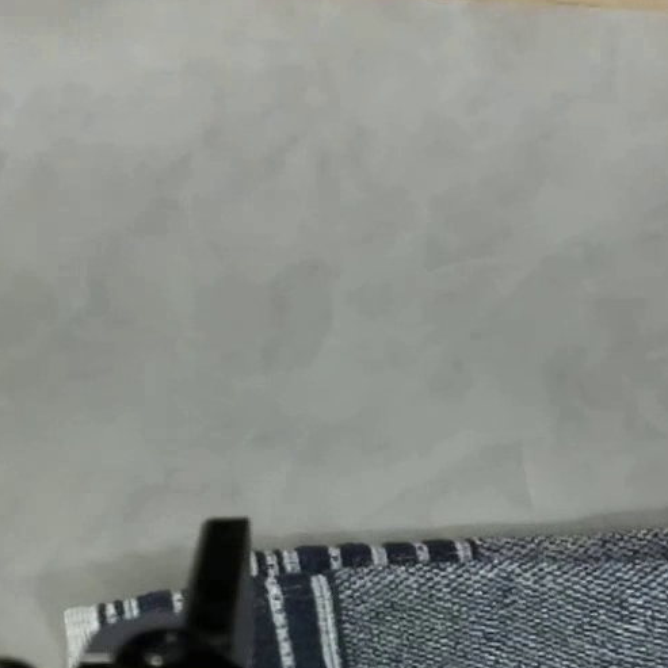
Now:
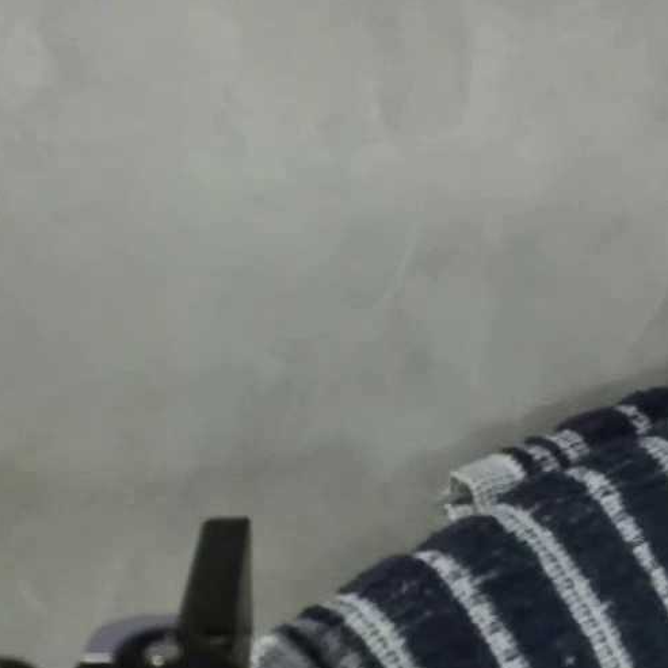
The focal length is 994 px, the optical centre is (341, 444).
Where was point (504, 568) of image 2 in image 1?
hidden
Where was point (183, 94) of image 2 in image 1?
[153, 329]
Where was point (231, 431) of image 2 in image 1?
[124, 499]
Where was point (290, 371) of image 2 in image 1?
[164, 479]
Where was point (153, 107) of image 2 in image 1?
[135, 333]
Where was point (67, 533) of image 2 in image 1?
[32, 524]
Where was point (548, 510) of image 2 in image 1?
hidden
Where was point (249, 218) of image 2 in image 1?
[167, 399]
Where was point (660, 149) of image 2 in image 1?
[429, 410]
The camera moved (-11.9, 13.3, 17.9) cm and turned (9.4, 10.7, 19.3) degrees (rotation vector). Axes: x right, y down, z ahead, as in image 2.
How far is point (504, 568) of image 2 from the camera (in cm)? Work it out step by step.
Same point in image 1: hidden, so can't triangulate
Depth ≈ 18.9 cm
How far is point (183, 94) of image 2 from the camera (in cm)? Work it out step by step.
Same point in image 1: (153, 329)
Lens distortion: small
Corrected for the turn = (153, 329) rotated by (-9.4, -10.7, -19.3) degrees = (-47, 593)
Shift in y = 593 - 94 = 499 px
Pixels from centre = 593 - 444 = 149 px
Depth = (focal length * move down - pixels from centre * move ahead) / shift = (994 * 13.3 - 149 * 17.9) / 499 = (13220.2 - 2667.1) / 499 = 10553.1 / 499 = 21.1 cm
